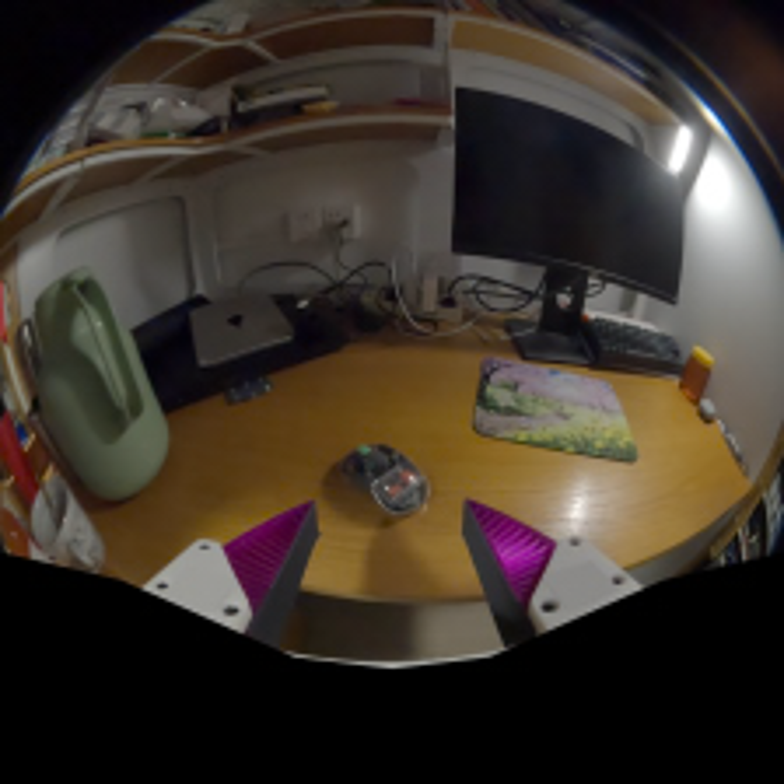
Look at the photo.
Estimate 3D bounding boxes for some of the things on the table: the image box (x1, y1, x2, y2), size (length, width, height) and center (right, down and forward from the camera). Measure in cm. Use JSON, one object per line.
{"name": "transparent computer mouse", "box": [343, 444, 430, 514], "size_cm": [8.6, 5.3, 2.7], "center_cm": [-0.6, 9.0, 30.5]}

